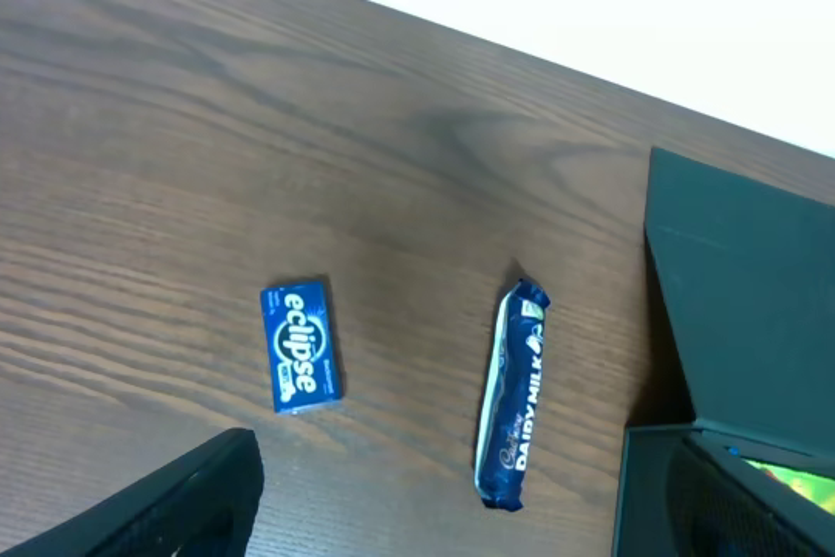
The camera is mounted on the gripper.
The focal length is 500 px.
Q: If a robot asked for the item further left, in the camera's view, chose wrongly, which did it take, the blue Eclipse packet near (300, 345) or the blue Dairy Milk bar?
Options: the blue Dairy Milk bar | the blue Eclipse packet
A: the blue Dairy Milk bar
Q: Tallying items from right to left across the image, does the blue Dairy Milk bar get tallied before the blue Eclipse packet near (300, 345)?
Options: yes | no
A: yes
